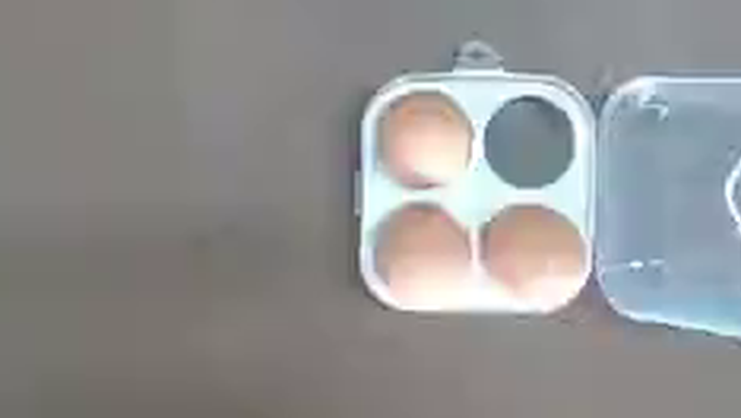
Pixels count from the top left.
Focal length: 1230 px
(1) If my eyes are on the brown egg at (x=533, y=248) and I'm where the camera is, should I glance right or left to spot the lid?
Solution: right
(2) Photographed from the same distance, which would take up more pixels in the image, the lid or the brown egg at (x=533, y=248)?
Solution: the lid
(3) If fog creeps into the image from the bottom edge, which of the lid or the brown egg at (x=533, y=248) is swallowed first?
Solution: the brown egg
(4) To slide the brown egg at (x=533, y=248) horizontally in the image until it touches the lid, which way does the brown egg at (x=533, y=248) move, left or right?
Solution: right
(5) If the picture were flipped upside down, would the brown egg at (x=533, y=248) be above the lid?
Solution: yes
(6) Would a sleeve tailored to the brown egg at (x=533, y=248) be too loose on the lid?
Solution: no
